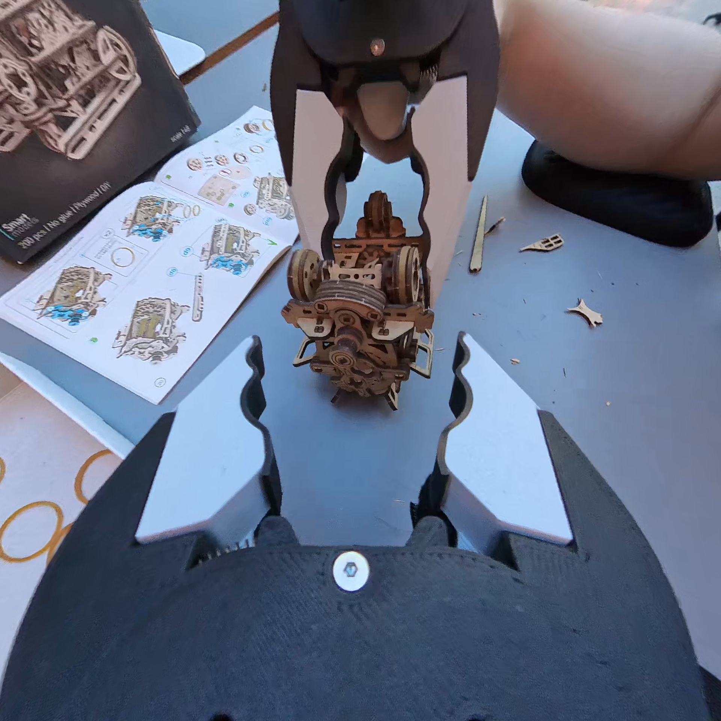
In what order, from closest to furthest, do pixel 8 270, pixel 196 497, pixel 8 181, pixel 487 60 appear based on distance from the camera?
pixel 196 497 → pixel 487 60 → pixel 8 181 → pixel 8 270

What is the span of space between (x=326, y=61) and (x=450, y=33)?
5.3cm

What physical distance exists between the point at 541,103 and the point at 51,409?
422 mm

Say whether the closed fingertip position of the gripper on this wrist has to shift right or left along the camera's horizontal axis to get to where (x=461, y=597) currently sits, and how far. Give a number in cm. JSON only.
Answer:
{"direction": "right", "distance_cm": 1.6}

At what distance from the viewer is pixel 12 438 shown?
170mm

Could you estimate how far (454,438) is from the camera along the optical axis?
0.079 meters

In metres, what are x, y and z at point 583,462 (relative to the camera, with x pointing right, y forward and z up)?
(0.054, 0.073, -0.024)

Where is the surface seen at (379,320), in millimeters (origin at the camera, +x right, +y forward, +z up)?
(9, 140, 18)

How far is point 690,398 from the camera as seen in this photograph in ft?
0.724

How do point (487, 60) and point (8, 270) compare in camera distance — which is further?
point (8, 270)

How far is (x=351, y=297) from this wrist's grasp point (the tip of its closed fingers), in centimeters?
2.7

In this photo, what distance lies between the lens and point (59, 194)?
215 millimetres

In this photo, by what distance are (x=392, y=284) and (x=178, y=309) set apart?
0.163 meters

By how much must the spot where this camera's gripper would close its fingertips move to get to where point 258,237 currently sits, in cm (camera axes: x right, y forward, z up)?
(-8.2, 9.2, 8.5)

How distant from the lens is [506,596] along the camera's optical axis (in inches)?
1.85

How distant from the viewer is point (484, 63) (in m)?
0.128

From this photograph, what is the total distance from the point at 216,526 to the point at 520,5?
0.347 metres

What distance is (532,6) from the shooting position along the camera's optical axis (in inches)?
8.34

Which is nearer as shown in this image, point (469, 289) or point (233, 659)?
point (233, 659)

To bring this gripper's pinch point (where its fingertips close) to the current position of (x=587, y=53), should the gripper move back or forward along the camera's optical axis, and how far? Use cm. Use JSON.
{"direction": "forward", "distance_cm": 7.6}

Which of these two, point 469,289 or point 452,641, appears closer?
point 452,641

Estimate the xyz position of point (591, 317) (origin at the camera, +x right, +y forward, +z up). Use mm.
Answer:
(185, 242, 34)

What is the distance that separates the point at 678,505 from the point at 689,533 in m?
0.015

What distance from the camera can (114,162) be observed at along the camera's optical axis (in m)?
0.238

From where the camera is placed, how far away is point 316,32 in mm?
131

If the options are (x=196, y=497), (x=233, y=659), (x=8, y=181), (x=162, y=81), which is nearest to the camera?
(x=233, y=659)

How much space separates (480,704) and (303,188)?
7.17 inches
